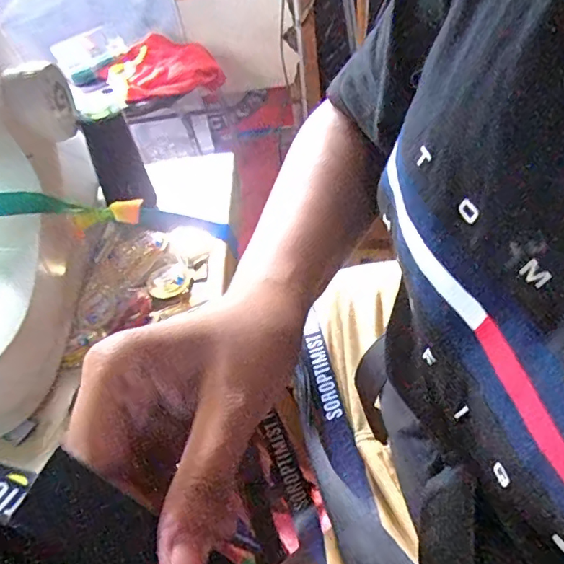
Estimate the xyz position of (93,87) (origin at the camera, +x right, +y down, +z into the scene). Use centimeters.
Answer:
(-48.9, -50.4, 132.1)

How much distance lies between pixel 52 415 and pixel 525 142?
13.56 inches

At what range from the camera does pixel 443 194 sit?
21.1 centimetres

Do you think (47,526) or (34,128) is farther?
(34,128)

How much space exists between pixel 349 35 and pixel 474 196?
1370 mm

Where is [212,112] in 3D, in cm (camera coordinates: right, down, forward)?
(-23.1, -56.5, 169.2)

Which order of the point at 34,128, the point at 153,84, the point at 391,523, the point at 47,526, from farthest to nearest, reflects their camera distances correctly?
the point at 153,84 > the point at 34,128 > the point at 391,523 > the point at 47,526

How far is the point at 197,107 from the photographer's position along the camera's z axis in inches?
63.47

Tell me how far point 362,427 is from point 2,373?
0.932 ft

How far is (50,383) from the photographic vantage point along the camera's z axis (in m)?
0.379

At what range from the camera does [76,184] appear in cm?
49.1

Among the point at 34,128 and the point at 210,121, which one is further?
the point at 210,121

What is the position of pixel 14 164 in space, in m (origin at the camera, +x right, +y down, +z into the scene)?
(-0.233, -0.103, 0.443)

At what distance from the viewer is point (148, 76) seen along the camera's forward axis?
1245 mm

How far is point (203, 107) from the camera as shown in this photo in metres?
1.653

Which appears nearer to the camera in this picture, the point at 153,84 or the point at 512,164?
the point at 512,164

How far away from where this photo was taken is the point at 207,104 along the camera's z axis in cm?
166.1

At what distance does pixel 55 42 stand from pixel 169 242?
1134 mm

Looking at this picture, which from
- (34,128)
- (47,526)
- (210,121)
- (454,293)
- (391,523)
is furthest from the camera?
(210,121)

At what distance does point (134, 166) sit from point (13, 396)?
0.875ft

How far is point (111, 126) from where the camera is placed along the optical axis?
0.472 meters

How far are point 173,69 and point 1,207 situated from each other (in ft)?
3.075

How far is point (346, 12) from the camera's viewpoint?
1.364 metres
